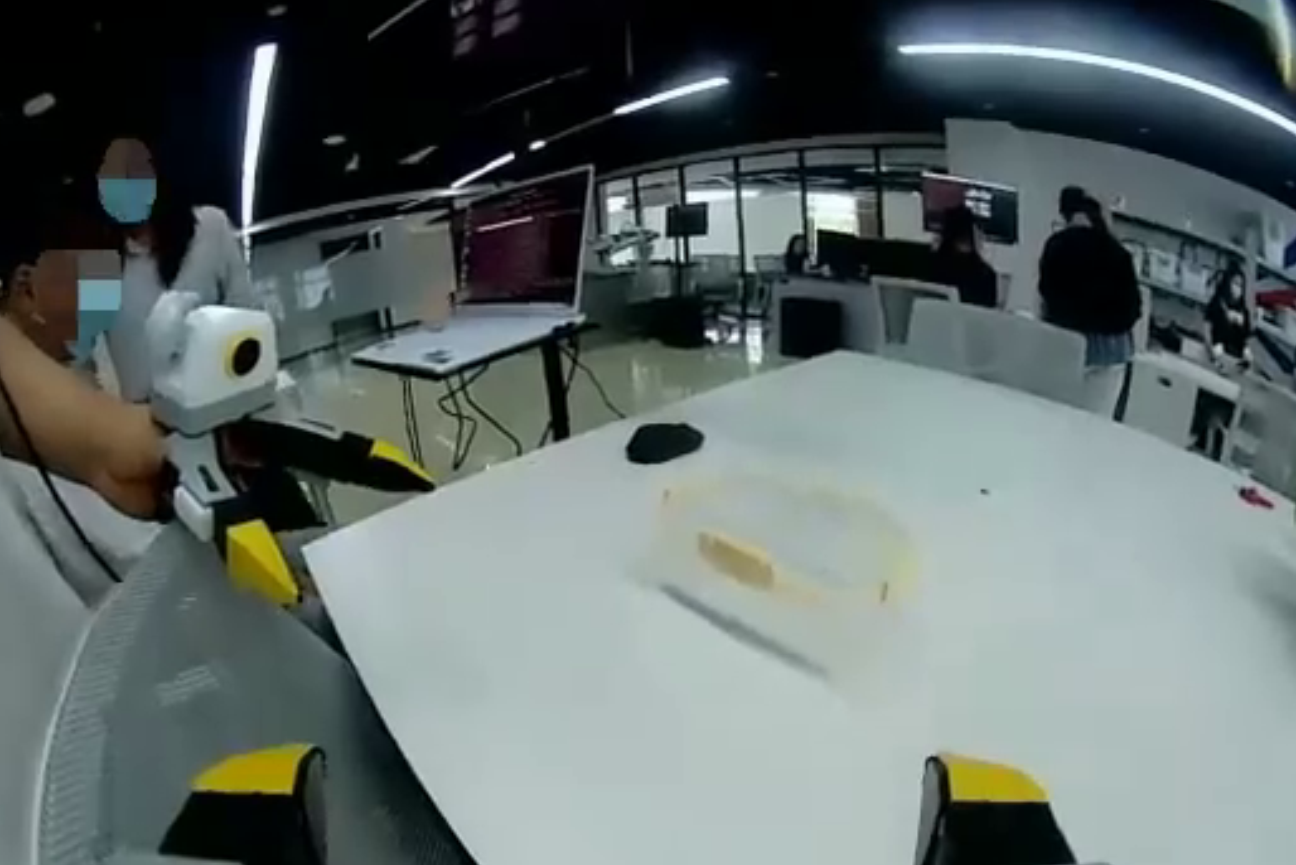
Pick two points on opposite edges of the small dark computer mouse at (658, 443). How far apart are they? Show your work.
True size ≈ 9.3 cm
Endpoints: (629, 443), (702, 443)
Size in pixels = 702 - 629 = 73 px
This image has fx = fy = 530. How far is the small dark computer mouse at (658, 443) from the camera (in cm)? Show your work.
Depth = focal length · true size / size in pixels = 530 · 9.3 / 73 = 67.5 cm
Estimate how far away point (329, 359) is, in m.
4.703
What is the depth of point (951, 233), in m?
1.760
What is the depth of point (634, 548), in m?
0.468
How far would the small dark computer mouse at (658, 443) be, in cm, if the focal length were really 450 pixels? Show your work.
Depth = focal length · true size / size in pixels = 450 · 9.3 / 73 = 57.3 cm
